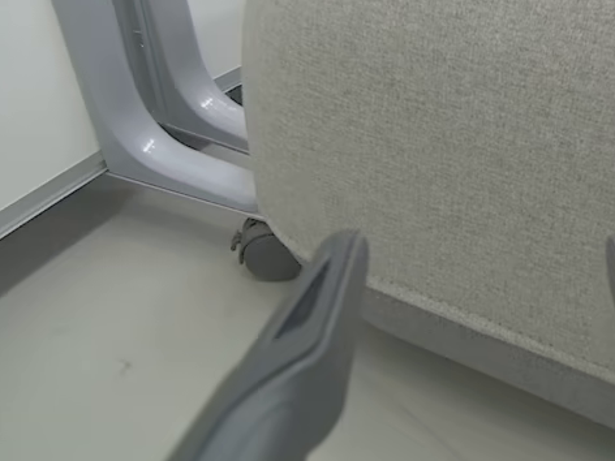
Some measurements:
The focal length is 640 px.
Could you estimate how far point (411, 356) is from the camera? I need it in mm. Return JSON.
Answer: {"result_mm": 492}
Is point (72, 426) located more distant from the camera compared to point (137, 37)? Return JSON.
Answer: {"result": false}
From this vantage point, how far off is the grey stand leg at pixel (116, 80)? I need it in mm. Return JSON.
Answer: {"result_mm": 581}
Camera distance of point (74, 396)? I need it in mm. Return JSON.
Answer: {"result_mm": 509}
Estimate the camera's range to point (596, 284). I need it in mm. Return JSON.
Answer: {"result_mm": 280}
